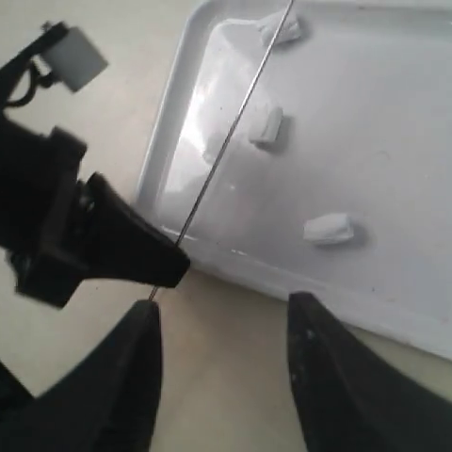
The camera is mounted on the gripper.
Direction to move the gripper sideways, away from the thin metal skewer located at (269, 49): left.
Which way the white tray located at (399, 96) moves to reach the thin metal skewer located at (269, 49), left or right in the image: left.
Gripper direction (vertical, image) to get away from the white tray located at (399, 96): down.
